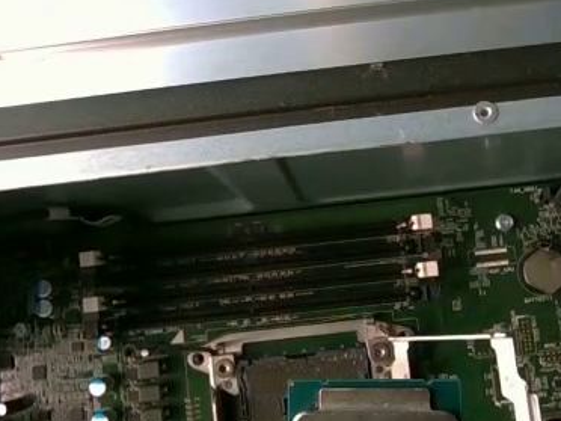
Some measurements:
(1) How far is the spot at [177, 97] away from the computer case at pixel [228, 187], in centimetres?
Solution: 9.4 cm
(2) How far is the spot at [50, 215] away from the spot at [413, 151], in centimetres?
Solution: 14.8 cm
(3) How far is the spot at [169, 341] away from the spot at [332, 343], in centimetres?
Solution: 7.5 cm
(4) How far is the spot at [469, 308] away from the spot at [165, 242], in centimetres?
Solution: 14.4 cm
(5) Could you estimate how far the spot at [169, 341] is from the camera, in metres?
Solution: 0.279 m
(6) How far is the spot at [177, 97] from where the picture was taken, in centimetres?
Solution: 13.4 cm
